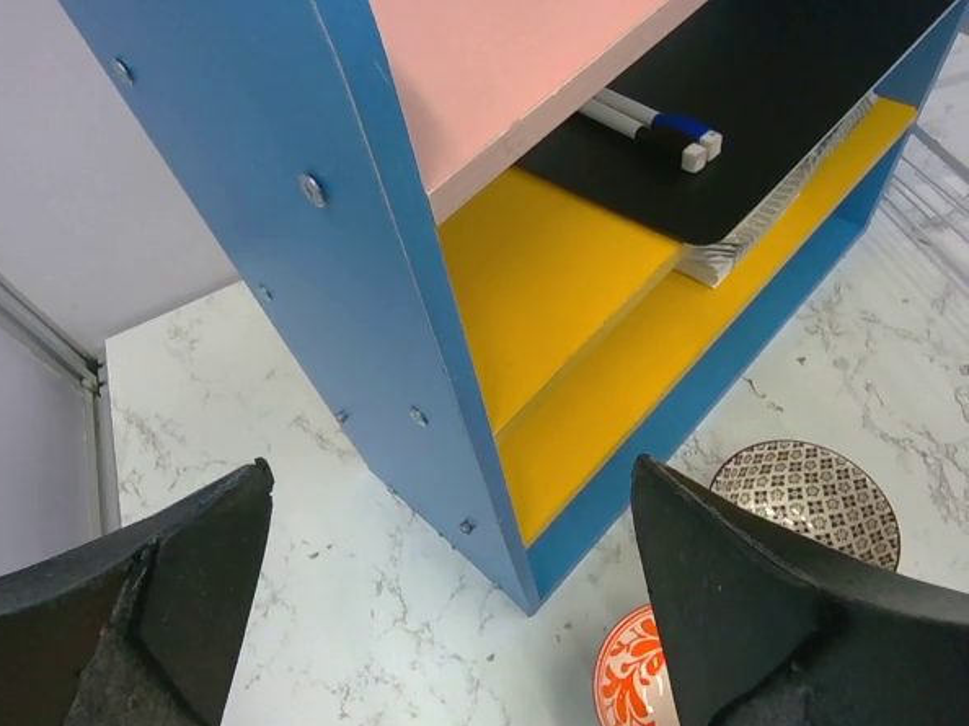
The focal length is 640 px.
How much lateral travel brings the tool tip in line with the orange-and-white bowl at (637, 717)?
0.120 meters right
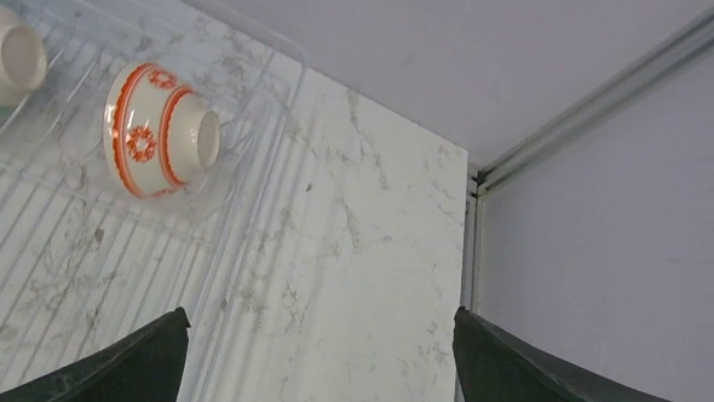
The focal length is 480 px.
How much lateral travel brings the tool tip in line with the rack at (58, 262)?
0.224 meters left
